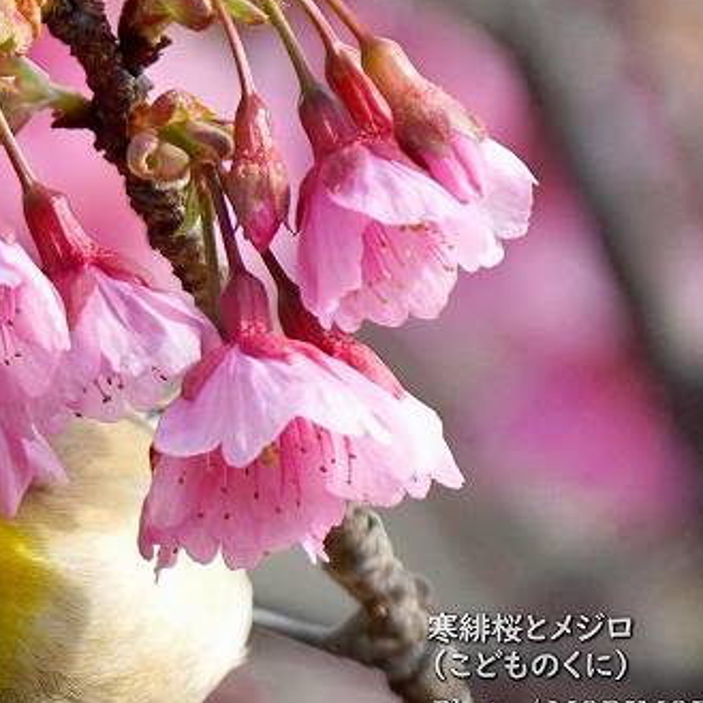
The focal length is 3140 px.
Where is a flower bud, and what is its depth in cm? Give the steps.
Pixel: (428, 120)
Edges: (370, 39), (481, 191)
Span in pixels = √((481 - 370)² + (191 - 39)²) = 188 px
True span ≈ 1.6 cm
Depth = focal length · true span / span in pixels = 3140 · 1.6 / 188 = 26.7 cm
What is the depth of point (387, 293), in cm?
26.8
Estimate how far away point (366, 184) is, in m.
0.264
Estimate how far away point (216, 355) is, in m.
0.271
